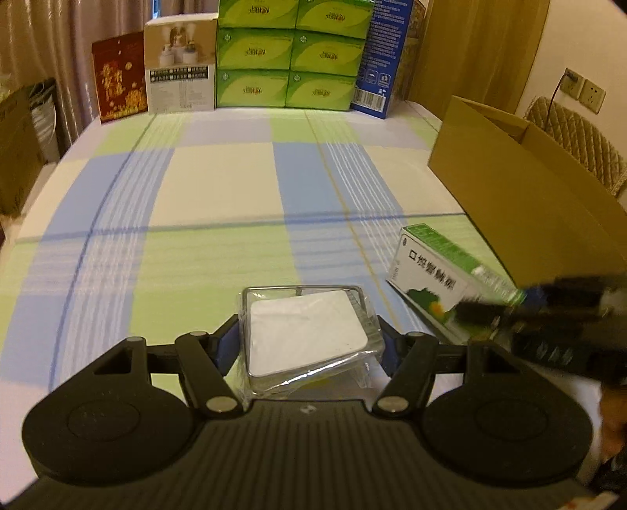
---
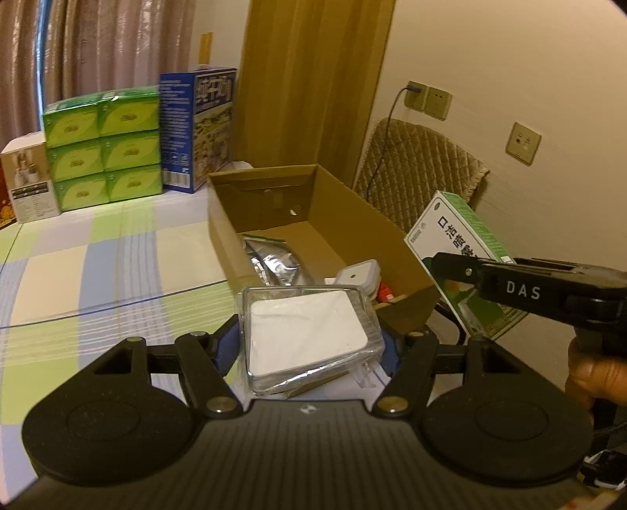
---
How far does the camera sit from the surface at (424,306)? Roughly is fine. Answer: ~330 mm
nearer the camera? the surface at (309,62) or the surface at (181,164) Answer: The surface at (181,164)
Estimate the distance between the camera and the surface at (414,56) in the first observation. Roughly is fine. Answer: ~578 mm
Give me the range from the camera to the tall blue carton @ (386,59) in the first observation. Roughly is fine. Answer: ~456 mm
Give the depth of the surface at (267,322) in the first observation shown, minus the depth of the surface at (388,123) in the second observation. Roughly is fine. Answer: -649 mm
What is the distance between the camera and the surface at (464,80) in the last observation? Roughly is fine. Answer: ~636 mm
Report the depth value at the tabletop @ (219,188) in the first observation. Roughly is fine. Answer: ~321 mm
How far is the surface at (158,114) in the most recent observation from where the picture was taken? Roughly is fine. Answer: ~489 mm
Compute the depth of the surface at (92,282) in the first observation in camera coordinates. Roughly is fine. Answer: ~212 mm
